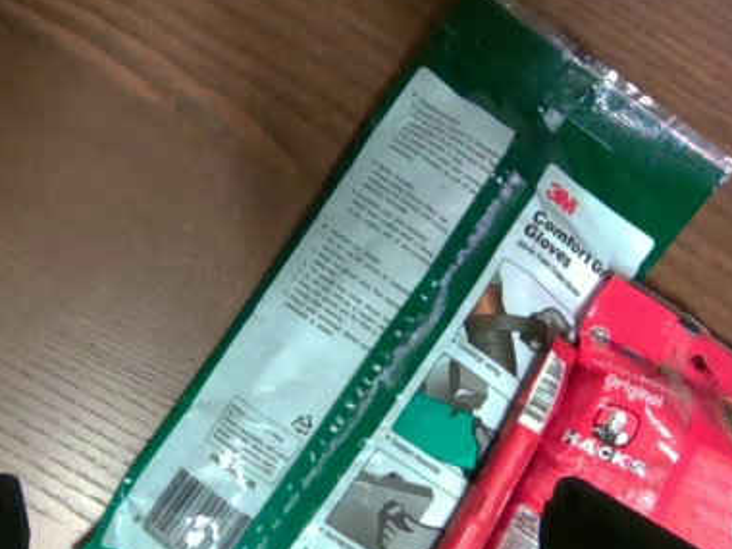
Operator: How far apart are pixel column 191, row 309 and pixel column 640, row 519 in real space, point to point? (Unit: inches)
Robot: roughly 8.4 in
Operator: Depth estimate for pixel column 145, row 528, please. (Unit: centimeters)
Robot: 24.6 cm, roughly.
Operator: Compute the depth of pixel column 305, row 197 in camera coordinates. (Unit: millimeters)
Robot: Maybe 273 mm.
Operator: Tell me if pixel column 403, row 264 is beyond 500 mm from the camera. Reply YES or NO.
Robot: NO
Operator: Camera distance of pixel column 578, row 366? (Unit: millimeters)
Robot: About 272 mm from the camera.
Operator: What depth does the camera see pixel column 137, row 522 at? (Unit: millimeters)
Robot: The depth is 246 mm.
